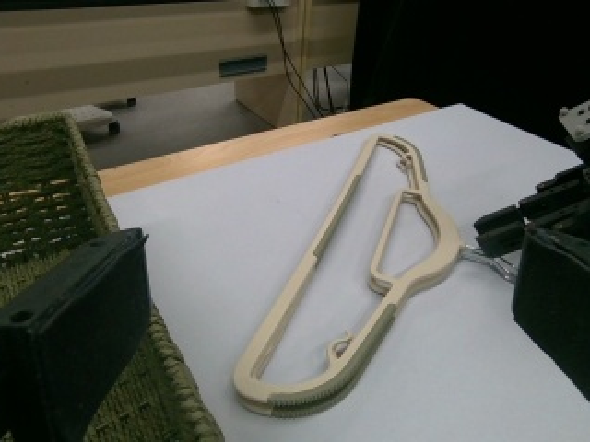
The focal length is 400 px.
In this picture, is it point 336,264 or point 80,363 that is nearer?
point 80,363

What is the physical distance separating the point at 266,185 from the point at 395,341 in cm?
23.4

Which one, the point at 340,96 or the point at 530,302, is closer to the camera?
the point at 530,302

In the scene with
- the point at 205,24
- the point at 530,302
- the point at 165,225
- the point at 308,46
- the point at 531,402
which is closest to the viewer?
the point at 530,302

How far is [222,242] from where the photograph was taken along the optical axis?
37.6 cm

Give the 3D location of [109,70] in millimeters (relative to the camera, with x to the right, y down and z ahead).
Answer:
(-618, -501, 1318)

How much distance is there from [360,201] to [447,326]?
0.571ft

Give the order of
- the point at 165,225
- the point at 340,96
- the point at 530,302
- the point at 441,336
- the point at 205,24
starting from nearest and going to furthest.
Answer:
the point at 530,302, the point at 441,336, the point at 165,225, the point at 205,24, the point at 340,96

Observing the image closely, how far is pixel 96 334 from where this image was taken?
0.070 m

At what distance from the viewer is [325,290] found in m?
0.336

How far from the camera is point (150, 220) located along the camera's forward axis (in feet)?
1.299

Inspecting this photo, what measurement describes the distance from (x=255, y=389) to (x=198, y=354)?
5.1 centimetres

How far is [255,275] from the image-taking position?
1.131 feet

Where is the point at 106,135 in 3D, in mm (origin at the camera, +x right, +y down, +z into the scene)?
(-868, -394, 1819)

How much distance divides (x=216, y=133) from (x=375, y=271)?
1.674 metres

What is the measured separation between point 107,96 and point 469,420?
1449 mm

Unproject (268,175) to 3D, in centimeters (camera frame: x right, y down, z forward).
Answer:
(-3.2, -5.4, 47.4)

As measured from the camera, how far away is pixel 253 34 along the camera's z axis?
4.962 ft

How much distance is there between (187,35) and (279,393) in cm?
141.5

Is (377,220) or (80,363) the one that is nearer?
(80,363)

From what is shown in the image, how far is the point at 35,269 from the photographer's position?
32.3 cm

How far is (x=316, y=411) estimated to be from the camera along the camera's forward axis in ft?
0.824

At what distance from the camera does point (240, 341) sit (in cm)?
29.0
